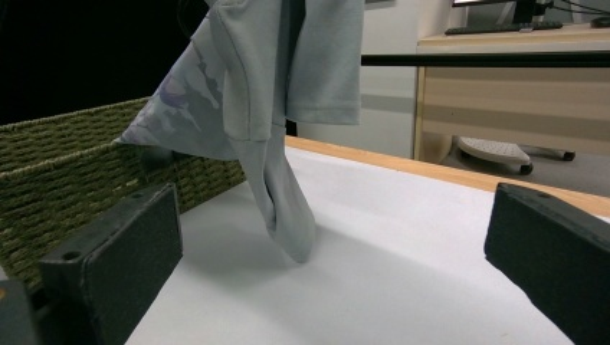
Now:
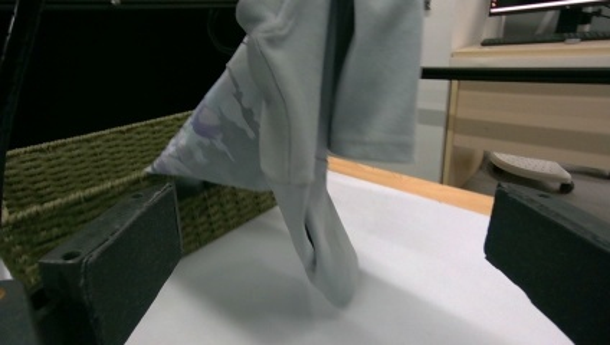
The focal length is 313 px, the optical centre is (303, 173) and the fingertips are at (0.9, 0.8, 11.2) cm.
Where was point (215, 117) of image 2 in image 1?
[180, 87]
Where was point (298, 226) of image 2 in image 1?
[258, 180]
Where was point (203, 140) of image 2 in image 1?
[170, 109]
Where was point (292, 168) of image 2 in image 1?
[252, 126]
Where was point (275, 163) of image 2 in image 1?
[236, 123]
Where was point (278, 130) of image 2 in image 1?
[239, 93]
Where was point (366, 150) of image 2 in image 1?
[317, 114]
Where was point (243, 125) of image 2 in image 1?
[208, 95]
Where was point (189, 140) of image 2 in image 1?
[156, 109]
